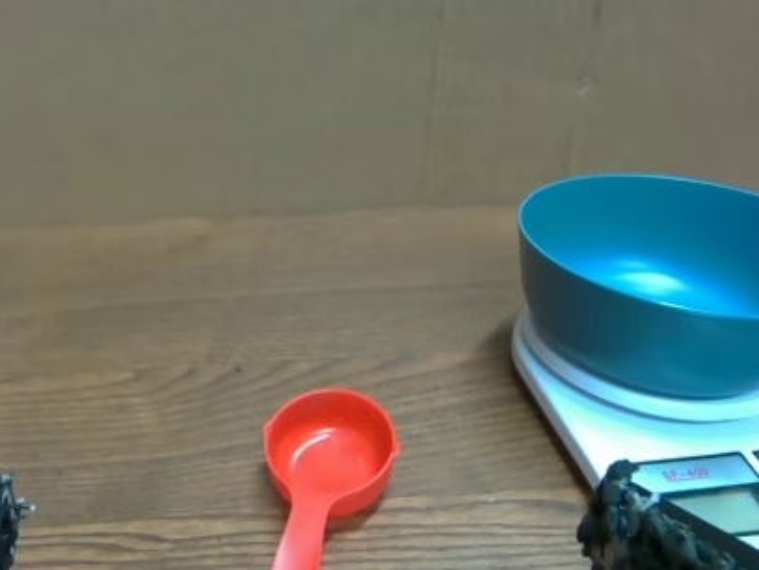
- Toward the white scale located at (754, 444), does the blue bowl located at (696, 285) need to move up or down in the image?
A. up
B. down
- B
- is the blue bowl located at (696, 285) on the left or right of the robot's hand in this shot?
A. left
B. right
- B
- In the frame, is the white scale located at (754, 444) left or right of the gripper jaws?
A. right
B. left
- A
